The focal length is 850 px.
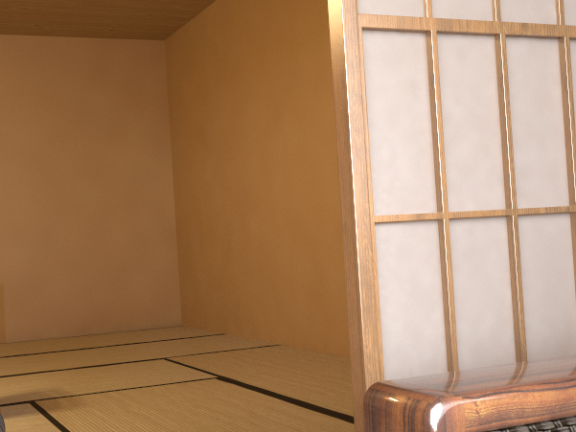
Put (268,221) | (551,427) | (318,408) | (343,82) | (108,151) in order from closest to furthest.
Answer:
(551,427) < (343,82) < (318,408) < (268,221) < (108,151)

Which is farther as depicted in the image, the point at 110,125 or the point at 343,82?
the point at 110,125

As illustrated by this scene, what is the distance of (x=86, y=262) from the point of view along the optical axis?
6985mm

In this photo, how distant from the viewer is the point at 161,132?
7344mm

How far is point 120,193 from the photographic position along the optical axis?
23.5ft

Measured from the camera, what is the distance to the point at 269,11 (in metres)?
5.53

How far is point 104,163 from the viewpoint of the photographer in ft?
23.3

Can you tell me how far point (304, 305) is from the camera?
17.3ft

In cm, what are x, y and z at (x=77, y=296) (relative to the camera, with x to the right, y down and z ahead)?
(-175, 67, 693)

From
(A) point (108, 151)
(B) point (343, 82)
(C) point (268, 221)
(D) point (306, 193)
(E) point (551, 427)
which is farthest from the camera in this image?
(A) point (108, 151)

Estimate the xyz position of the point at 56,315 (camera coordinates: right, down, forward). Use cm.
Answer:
(-190, 82, 685)

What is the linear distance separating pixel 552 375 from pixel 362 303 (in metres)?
0.40

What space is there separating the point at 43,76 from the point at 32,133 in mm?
491

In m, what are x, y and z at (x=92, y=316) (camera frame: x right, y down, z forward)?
(-1.63, 0.84, 6.98)

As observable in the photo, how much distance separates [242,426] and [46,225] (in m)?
4.18

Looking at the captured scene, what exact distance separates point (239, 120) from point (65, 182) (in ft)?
5.87

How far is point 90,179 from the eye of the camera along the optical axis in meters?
7.04

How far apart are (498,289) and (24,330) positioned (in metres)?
4.97

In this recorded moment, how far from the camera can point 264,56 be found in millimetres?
5627

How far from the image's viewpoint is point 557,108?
309 centimetres

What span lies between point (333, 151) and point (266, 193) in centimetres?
92

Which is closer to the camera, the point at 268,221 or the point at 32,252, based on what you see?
the point at 268,221

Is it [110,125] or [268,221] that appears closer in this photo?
[268,221]
